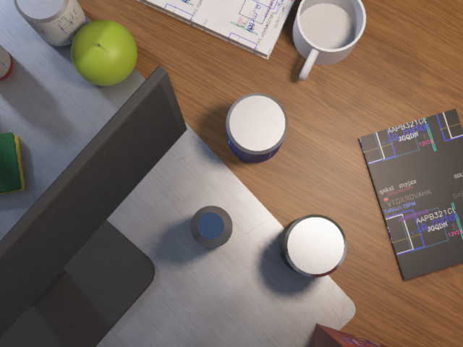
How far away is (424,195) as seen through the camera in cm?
108.1

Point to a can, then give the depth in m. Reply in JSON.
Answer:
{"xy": [312, 246], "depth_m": 0.977}

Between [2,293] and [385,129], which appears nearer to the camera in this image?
[2,293]

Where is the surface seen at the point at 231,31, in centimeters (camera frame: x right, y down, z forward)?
(0.0, -18.4, 108.6)

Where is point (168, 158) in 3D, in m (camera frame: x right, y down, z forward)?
(-0.082, -0.019, 1.096)

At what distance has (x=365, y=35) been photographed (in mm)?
1111

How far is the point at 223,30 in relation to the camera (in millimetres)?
1086

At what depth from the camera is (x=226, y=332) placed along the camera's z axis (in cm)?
107.6

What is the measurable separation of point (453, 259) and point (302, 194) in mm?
210

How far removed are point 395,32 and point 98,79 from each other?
395mm

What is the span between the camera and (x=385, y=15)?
3.654ft

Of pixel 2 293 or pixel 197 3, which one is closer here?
pixel 2 293

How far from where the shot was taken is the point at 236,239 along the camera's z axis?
3.566ft

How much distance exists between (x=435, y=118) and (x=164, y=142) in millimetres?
394

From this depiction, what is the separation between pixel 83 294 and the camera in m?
1.07

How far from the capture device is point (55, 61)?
1.11 m

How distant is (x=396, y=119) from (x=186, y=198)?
29.5cm

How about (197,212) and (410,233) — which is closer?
(197,212)
